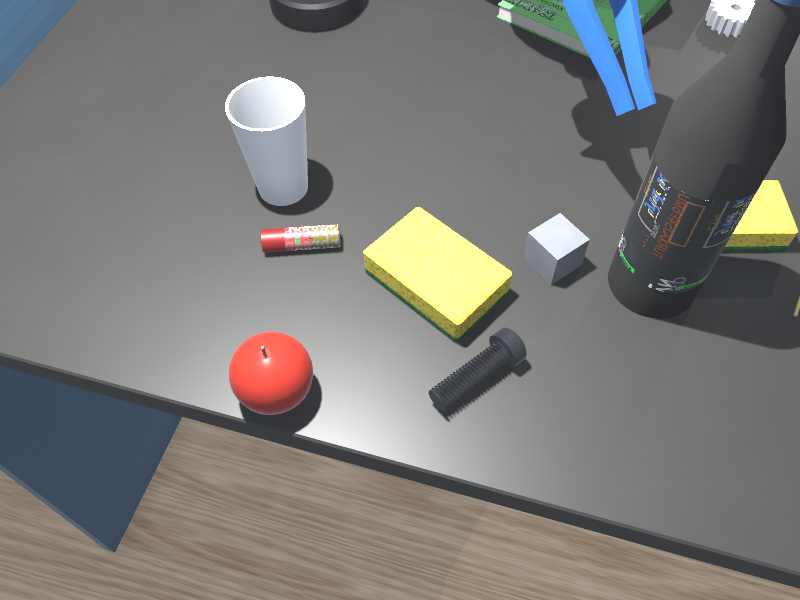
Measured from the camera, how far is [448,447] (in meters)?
0.560

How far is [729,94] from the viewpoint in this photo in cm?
44.8

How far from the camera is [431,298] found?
59.9 cm

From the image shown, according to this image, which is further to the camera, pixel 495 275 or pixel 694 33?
pixel 694 33

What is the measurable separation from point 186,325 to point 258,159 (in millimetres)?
157

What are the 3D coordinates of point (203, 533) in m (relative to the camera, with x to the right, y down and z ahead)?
(-0.357, 0.425, 1.323)

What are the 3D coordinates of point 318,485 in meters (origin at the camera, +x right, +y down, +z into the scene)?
(-0.153, 0.349, 1.370)

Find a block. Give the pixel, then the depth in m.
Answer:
(555, 248), 0.618 m

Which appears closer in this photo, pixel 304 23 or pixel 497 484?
pixel 497 484

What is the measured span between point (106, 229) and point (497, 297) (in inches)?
14.61

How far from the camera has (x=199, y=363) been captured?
0.604 metres

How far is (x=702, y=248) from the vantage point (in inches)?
21.26

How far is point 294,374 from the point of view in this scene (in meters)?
0.541

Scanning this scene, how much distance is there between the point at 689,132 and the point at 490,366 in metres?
0.224

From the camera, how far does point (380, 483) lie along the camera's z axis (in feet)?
4.495

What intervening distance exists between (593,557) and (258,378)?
0.964 m

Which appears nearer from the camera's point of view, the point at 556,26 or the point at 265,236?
the point at 265,236

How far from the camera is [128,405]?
4.045 feet

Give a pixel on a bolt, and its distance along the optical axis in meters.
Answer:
[480, 367], 0.572 meters
